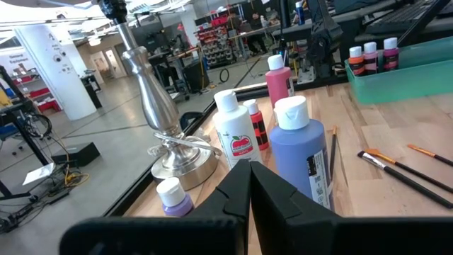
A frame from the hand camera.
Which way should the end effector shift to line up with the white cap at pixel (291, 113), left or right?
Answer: right
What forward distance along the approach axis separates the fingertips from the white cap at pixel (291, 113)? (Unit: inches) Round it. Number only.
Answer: 4
